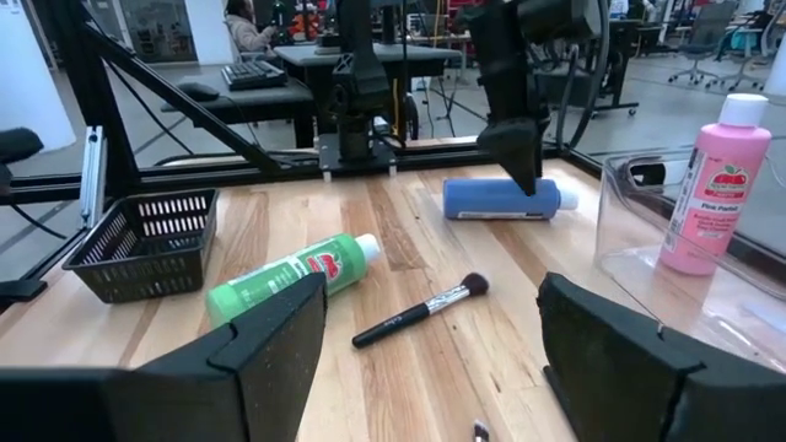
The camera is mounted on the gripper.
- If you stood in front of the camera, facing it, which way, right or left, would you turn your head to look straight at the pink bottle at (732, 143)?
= left
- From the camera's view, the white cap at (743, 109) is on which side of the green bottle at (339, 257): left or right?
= right
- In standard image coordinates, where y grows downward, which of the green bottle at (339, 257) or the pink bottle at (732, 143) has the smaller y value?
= the pink bottle
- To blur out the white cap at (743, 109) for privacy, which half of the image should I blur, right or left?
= right
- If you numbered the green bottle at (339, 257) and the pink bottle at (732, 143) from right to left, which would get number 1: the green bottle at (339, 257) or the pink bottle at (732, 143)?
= the pink bottle
